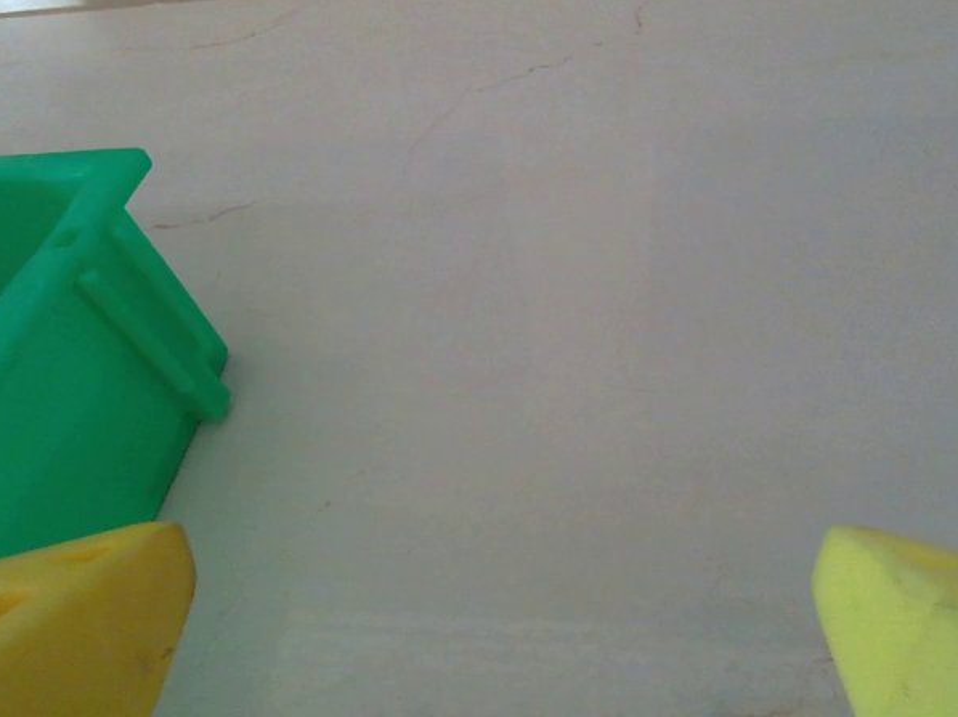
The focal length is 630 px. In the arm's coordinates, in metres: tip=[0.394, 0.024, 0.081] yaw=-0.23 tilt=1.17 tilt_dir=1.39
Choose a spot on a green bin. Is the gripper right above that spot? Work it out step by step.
Green bin: at (103, 356)
Going straight down, the gripper lands at: (537, 663)
Gap right in the image ≈ -0.100 m
Gap up in the image ≈ 0.058 m
Image right, in the arm's axes = (cos(yaw), sin(yaw)) = (cos(-0.23), sin(-0.23)) = (0.974, -0.228)
Image up, in the arm's axes = (-sin(yaw), cos(yaw)) = (0.228, 0.974)
Move = gap right * image right + gap up * image up = -0.100 * (0.974, -0.228) + 0.058 * (0.228, 0.974) = (-0.084, 0.079) m
Target = tip + move = (0.394, 0.024) + (-0.084, 0.079) = (0.310, 0.103) m
Length of the move = sqrt((-0.084)^2 + 0.079^2) = 0.115 m
Lined up (within 0.02 m)? 0.115 >= 0.02, so no
